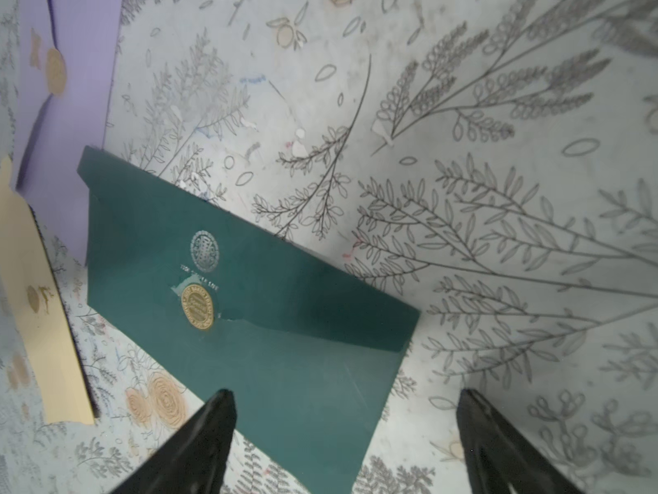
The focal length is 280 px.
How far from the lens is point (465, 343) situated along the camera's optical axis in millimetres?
94

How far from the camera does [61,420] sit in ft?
0.948

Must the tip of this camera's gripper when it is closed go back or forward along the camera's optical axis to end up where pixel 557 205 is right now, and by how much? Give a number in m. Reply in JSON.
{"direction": "back", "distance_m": 0.019}

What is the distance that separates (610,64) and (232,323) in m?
0.167

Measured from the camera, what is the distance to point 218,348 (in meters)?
0.156

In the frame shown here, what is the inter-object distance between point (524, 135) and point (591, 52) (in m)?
0.023

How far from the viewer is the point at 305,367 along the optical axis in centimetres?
12.9

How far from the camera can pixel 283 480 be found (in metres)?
0.150

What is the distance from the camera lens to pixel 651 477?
7.4cm

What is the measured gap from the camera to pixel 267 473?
0.511 ft

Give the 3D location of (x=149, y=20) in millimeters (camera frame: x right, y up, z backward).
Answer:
(-89, 106, -144)

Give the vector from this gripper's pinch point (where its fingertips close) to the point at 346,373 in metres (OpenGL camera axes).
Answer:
(0.001, 0.000, -0.024)

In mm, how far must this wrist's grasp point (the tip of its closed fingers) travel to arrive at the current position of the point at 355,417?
32

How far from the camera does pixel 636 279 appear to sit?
7.0 cm

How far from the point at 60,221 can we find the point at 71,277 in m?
0.041

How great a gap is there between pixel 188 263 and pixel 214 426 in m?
0.094

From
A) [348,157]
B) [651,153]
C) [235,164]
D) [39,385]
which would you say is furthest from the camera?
[39,385]

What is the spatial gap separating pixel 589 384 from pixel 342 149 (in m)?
0.107

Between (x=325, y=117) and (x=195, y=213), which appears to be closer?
(x=325, y=117)

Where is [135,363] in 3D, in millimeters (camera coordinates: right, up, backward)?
(-136, -77, -205)

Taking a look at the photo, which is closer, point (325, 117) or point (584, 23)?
point (584, 23)

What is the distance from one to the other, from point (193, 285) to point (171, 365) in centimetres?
6.0

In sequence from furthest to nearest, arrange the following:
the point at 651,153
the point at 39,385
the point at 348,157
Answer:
the point at 39,385, the point at 348,157, the point at 651,153

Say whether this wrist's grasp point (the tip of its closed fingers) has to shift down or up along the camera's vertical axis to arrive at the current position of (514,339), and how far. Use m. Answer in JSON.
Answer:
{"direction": "up", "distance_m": 0.023}

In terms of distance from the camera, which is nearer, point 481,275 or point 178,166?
point 481,275

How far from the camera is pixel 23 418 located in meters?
0.345

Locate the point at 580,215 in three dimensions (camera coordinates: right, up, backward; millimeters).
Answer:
(72, 8, -74)
